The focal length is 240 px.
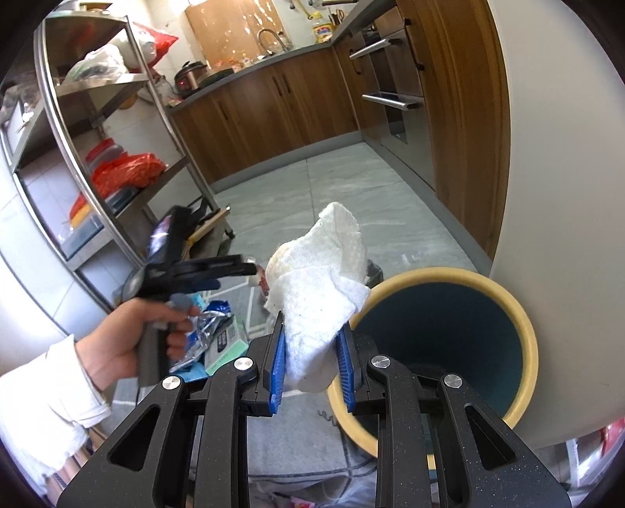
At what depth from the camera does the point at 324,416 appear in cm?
24.1

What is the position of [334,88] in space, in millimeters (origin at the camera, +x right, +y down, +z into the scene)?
(142, -1123, 1294)

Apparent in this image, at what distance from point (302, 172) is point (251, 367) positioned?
1.487 metres

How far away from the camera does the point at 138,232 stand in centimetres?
91.6

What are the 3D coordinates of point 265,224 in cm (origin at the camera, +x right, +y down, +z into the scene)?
(-22.4, -16.4, 111.5)

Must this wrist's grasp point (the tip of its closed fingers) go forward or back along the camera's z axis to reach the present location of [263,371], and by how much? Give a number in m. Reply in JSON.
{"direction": "back", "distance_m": 0.051}

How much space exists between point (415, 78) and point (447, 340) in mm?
642

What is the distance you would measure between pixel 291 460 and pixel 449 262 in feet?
2.053

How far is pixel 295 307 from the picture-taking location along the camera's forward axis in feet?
0.366

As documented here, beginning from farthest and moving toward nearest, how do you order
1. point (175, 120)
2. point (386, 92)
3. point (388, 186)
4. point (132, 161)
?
point (175, 120) → point (388, 186) → point (386, 92) → point (132, 161)

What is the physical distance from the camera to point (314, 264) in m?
0.120

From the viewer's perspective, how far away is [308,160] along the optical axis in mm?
1600

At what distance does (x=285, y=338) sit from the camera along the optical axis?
0.108 metres

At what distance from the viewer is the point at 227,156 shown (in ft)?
5.137

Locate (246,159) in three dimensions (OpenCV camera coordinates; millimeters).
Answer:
(-480, -719, 1597)

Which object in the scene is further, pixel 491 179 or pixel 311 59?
pixel 311 59

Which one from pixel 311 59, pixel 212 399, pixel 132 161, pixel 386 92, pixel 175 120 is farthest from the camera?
pixel 175 120

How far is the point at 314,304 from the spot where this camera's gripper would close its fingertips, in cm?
2.4

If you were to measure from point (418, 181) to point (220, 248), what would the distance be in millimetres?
913

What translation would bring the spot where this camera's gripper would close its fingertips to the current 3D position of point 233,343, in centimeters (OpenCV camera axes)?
(-10.3, 7.1, 15.5)

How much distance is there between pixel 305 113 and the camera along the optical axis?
1407 mm

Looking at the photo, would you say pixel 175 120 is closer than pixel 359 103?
No

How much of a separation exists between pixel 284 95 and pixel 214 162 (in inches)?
27.66

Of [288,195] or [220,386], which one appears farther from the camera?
[288,195]

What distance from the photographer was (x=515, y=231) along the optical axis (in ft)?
0.736

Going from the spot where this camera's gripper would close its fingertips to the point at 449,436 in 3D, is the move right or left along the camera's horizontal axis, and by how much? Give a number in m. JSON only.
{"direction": "right", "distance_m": 0.037}

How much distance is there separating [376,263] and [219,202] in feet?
4.188
